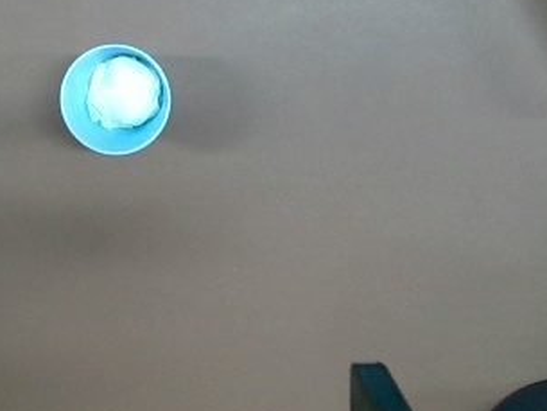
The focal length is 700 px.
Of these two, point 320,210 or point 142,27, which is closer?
point 142,27

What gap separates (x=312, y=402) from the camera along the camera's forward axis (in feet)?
2.040

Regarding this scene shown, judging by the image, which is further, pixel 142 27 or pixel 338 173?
pixel 338 173

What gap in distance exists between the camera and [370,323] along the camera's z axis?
60.8cm

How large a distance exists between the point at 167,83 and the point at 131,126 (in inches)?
1.87

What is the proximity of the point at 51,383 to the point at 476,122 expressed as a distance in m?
0.414

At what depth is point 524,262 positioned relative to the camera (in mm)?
607

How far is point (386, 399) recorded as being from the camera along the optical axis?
0.450 feet

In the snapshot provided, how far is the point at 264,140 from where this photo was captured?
560mm

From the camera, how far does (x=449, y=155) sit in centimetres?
57.7

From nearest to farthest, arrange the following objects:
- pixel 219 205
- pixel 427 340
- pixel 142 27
pixel 142 27, pixel 219 205, pixel 427 340

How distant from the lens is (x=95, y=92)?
1.692 feet

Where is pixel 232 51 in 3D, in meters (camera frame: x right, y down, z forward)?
(-0.033, -0.122, 0.540)

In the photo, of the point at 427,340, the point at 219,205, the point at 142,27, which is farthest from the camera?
the point at 427,340

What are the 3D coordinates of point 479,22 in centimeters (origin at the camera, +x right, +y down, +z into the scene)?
(16.2, -14.5, 55.3)

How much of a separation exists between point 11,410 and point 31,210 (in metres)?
0.178

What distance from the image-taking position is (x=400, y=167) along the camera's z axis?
22.68 inches

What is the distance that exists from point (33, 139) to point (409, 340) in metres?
0.355

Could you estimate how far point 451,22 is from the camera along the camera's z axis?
21.68 inches

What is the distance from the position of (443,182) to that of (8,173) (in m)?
0.354

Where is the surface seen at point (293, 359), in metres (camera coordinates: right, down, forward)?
(0.015, 0.128, 0.610)

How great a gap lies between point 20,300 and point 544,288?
1.431 ft

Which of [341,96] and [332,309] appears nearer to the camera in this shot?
[341,96]
